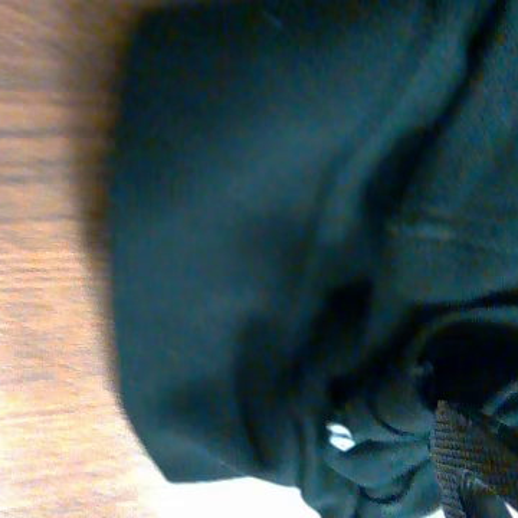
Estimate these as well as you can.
Which gripper-frame move puts the fingers right at the clothes located at x=351, y=216?
Answer: Right 3.9 cm / up 2.7 cm / forward 4.8 cm.
